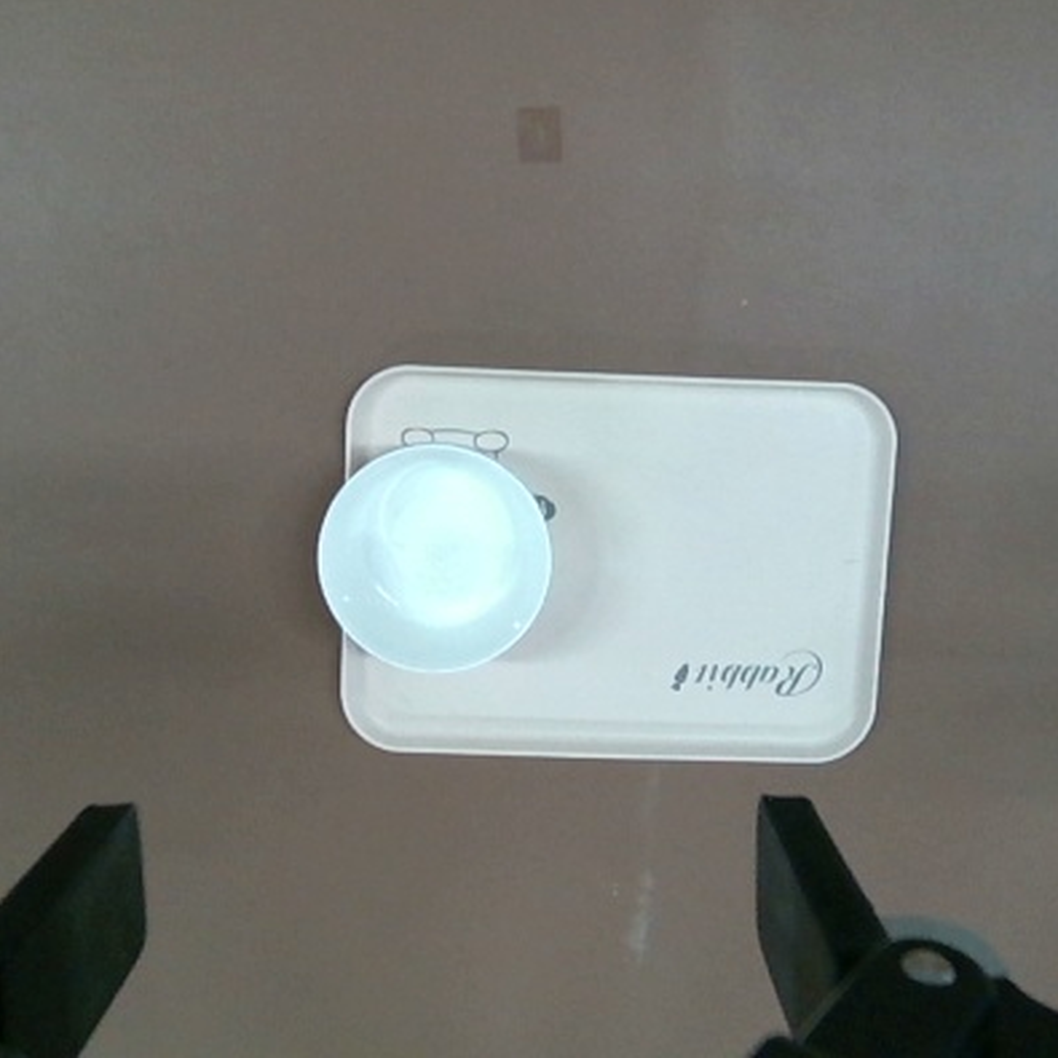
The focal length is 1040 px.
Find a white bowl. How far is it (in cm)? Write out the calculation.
Position in the image: (437, 550)
Endpoints: (320, 558), (550, 558)
Size in pixels = 550 - 320 = 230 px
Physical size ≈ 11.9 cm
Distance from the camera = focal length × physical size / size in pixels = 1040 × 11.9 / 230 = 53.8 cm
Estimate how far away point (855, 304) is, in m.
0.579
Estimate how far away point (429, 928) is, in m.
0.612
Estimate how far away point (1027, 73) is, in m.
0.567
